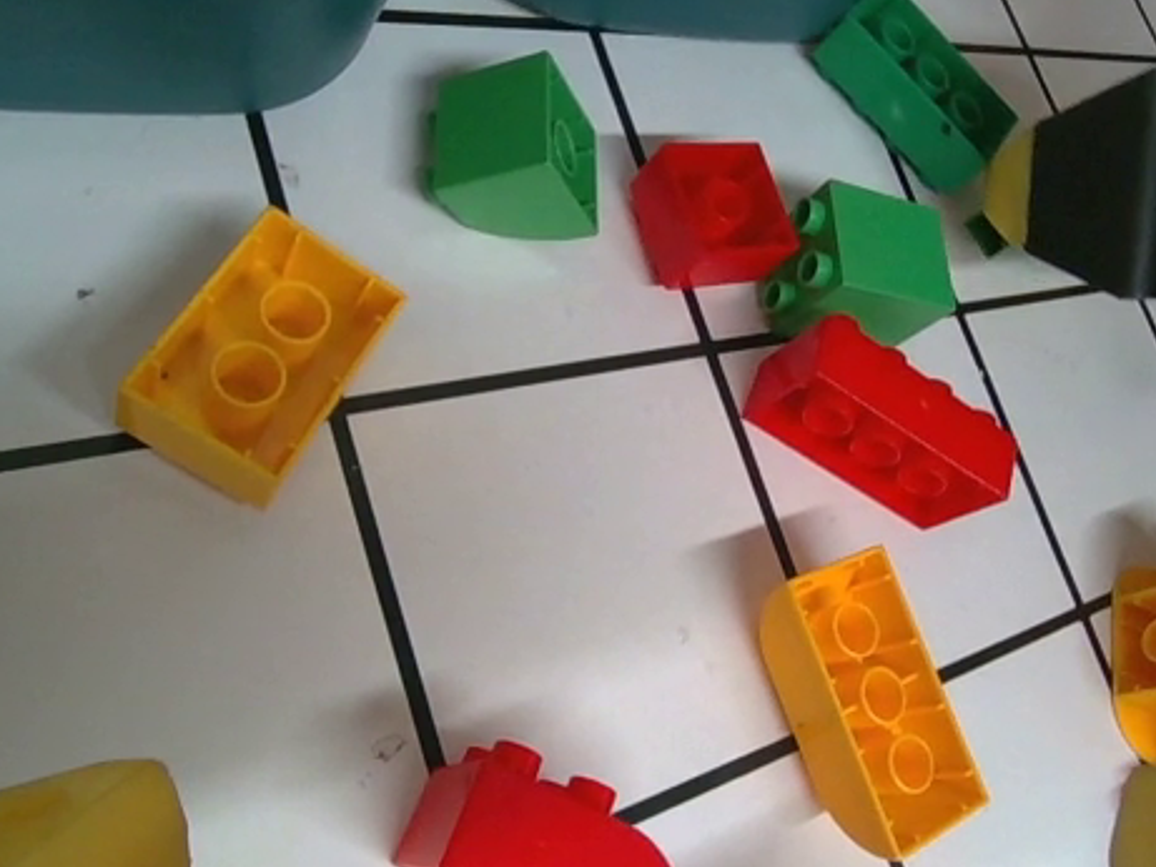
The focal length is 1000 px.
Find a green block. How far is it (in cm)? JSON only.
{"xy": [515, 139], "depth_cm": 22.1}
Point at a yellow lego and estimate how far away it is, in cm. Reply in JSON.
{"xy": [252, 369], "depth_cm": 18.4}
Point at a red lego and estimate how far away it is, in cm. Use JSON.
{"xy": [535, 848], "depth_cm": 16.8}
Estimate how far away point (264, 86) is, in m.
0.21
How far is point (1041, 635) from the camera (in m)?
0.28
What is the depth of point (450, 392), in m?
0.22
